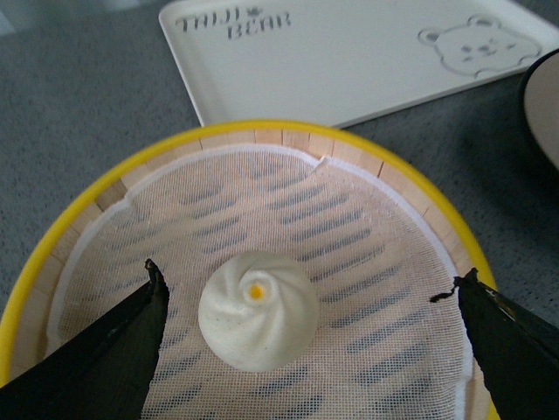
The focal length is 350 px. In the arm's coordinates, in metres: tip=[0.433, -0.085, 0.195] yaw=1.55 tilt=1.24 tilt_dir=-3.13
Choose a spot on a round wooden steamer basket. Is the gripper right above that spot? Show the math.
Round wooden steamer basket: pixel (26, 314)
Spot straight below the gripper: (310, 375)
Gap right in the picture ≈ -0.124 m
Gap up in the picture ≈ 0.015 m
Picture right, in the arm's axes = (cos(yaw), sin(yaw)) = (cos(1.55), sin(1.55)) = (0.021, 1.000)
Picture up, in the arm's axes = (-sin(yaw), cos(yaw)) = (-1.000, 0.021)
Move = gap right * picture right + gap up * picture up = -0.124 * (0.021, 1.000) + 0.015 * (-1.000, 0.021) = (-0.018, -0.124) m
New position = tip + move = (0.433, -0.085) + (-0.018, -0.124) = (0.415, -0.209) m
Length of the move = sqrt((-0.018)^2 + (-0.124)^2) = 0.125 m
Lined up (within 0.02 m)? 0.125 >= 0.02, so no
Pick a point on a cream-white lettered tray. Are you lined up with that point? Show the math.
Cream-white lettered tray: pixel (336, 63)
Spot straight below the gripper: (310, 375)
Gap right in the picture ≈ 0.042 m
Gap up in the picture ≈ 0.303 m
Picture right, in the arm's axes = (cos(yaw), sin(yaw)) = (cos(1.55), sin(1.55)) = (0.021, 1.000)
Picture up, in the arm's axes = (-sin(yaw), cos(yaw)) = (-1.000, 0.021)
Move = gap right * picture right + gap up * picture up = 0.042 * (0.021, 1.000) + 0.303 * (-1.000, 0.021) = (-0.302, 0.048) m
New position = tip + move = (0.433, -0.085) + (-0.302, 0.048) = (0.131, -0.037) m
Length of the move = sqrt((-0.302)^2 + 0.048^2) = 0.306 m
Lined up (within 0.02 m)? 0.306 >= 0.02, so no
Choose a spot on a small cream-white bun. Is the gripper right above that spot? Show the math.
Small cream-white bun: pixel (258, 310)
Spot straight below the gripper: (310, 375)
Gap right in the picture ≈ -0.021 m
Gap up in the picture ≈ 0.016 m
Picture right, in the arm's axes = (cos(yaw), sin(yaw)) = (cos(1.55), sin(1.55)) = (0.021, 1.000)
Picture up, in the arm's axes = (-sin(yaw), cos(yaw)) = (-1.000, 0.021)
Move = gap right * picture right + gap up * picture up = -0.021 * (0.021, 1.000) + 0.016 * (-1.000, 0.021) = (-0.016, -0.021) m
New position = tip + move = (0.433, -0.085) + (-0.016, -0.021) = (0.417, -0.106) m
Length of the move = sqrt((-0.016)^2 + (-0.021)^2) = 0.026 m
Lined up (within 0.02 m)? 0.026 >= 0.02, so no
